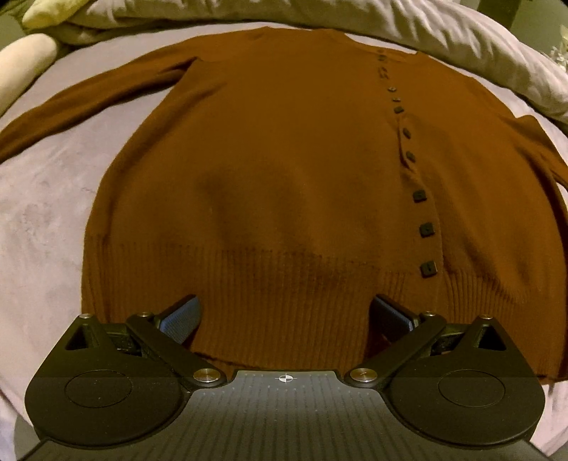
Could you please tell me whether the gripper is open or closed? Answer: Open
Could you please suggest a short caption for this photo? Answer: Brown cardigan spread out flat
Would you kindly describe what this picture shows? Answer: A rust-brown buttoned cardigan lies spread out on a pale fabric surface, with a black two-fingered gripper in the foreground.
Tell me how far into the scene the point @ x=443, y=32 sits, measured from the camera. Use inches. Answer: roughly 13.9 inches
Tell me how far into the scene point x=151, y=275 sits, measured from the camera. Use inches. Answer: roughly 5.6 inches
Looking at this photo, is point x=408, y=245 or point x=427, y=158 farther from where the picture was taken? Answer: point x=427, y=158
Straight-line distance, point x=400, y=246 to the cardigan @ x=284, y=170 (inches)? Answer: roughly 3.6 inches
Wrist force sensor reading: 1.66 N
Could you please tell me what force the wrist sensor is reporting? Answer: 1.66 N
